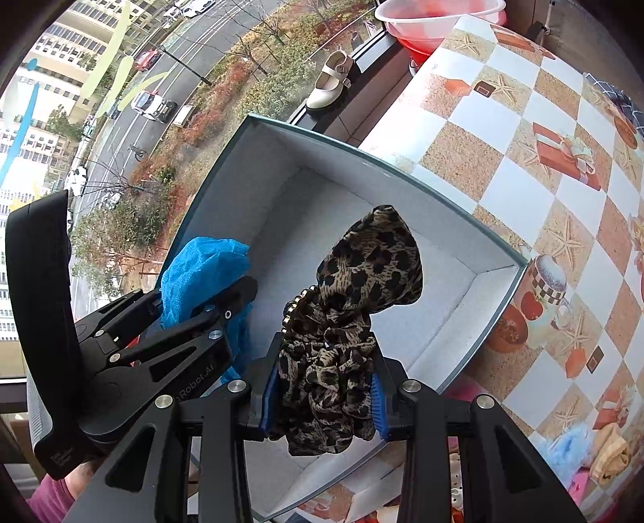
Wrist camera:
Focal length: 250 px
> Between point (263,152) and point (318,451), which is further from where the shot was taken?
point (263,152)
> Between point (461,407) and point (456,253), which is further from where the shot was taken?
point (456,253)
> Between point (335,123) and the checkered tablecloth at (523,161), which is further from where the shot was taken?
point (335,123)
> Between point (433,204) and point (132,398), which is further from where the shot was taken?
point (433,204)
> how far point (263,152) from the checkered tablecloth at (523,161)
[centimeters] Digits only.
24.5
